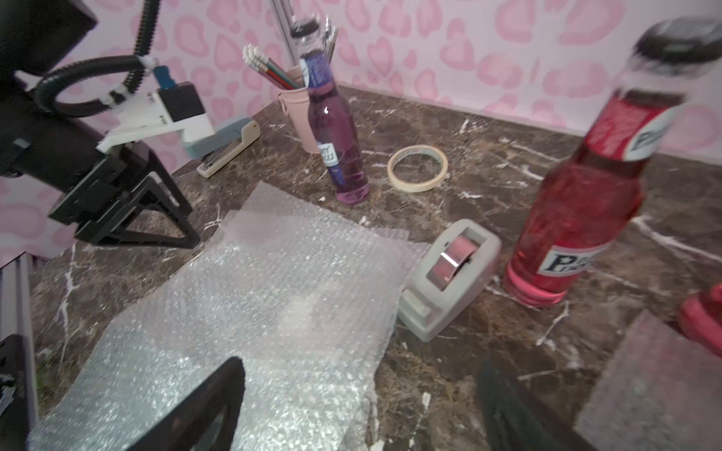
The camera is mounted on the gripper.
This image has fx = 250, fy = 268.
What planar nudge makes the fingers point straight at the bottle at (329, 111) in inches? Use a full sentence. For a straight-on approach to the bottle at (329, 111), shift the end effector 1.4 in left and 2.7 in up.
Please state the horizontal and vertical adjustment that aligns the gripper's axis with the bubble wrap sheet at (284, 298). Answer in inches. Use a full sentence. To line the gripper up with the bubble wrap sheet at (284, 298) in its own frame, it should move 3.8 in left and 5.1 in down.
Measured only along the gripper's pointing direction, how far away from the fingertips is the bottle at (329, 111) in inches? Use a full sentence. The approach-axis offset between the TCP and the bottle at (329, 111) is 9.6 in.
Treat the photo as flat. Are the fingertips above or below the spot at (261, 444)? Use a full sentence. In the photo, the fingertips are above the spot at (261, 444).
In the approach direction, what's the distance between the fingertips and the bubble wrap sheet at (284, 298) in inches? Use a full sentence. The bubble wrap sheet at (284, 298) lies ahead of the gripper tips, along the gripper axis, by 7.2 in.
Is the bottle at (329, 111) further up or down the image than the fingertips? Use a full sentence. The bottle at (329, 111) is further up in the image.
